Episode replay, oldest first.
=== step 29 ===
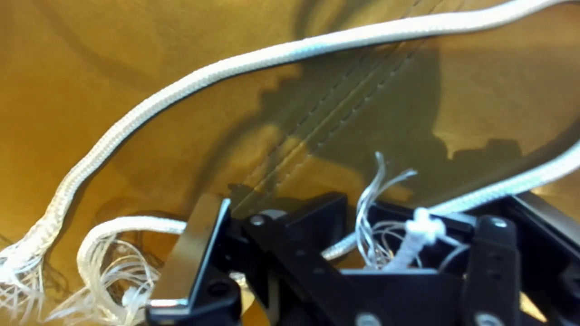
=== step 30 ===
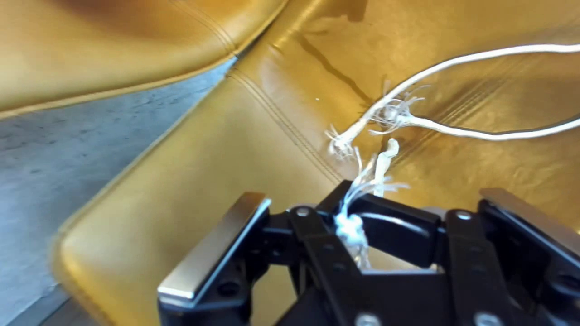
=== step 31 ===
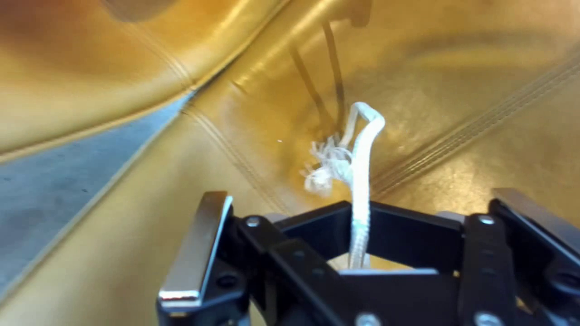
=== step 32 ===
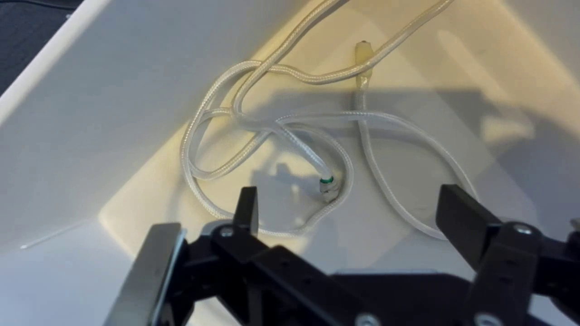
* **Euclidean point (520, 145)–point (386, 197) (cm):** 10.5
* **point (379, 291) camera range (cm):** 8.8
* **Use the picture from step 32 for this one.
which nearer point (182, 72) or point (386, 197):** point (182, 72)
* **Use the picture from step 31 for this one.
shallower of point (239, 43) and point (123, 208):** point (123, 208)
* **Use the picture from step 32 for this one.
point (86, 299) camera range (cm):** 23.1
